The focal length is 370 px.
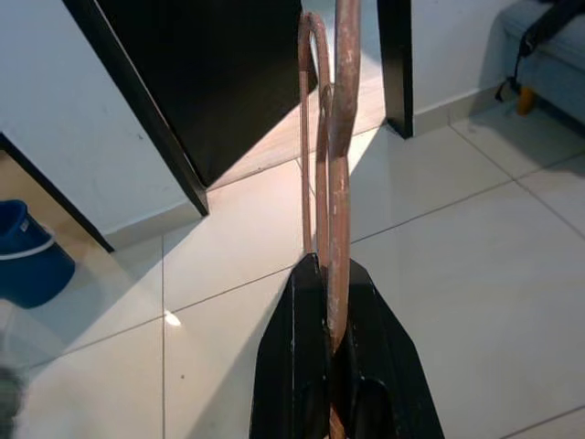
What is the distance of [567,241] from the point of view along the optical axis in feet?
2.785

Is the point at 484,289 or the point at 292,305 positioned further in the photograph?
the point at 484,289

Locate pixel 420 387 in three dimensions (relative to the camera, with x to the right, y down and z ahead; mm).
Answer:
(22, 30, 64)

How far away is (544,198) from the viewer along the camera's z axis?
0.927 metres

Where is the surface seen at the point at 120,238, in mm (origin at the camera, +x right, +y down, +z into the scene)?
(-568, 77, 1207)

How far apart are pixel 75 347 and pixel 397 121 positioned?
1.189 m

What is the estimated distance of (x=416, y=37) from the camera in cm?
99.9

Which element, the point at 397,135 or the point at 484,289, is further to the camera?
the point at 397,135

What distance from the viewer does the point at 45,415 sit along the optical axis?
915 millimetres

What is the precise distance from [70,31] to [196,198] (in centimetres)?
53.5

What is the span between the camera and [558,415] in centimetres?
68.6

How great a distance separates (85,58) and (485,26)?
1049 millimetres

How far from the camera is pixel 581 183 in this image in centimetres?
92.4

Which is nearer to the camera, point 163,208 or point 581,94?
point 581,94

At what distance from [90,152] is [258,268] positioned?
56.4 cm

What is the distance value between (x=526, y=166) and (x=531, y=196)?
105 mm

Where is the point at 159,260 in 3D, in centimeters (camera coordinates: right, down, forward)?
(-42.2, 14.3, 116.3)

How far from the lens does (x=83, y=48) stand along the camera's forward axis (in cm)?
85.9

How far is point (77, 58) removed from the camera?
868 millimetres

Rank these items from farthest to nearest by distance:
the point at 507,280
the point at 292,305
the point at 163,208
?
1. the point at 163,208
2. the point at 507,280
3. the point at 292,305

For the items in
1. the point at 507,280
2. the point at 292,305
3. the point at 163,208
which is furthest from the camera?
the point at 163,208

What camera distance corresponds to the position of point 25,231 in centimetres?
105.3

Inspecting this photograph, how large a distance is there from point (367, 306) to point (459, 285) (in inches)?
34.59
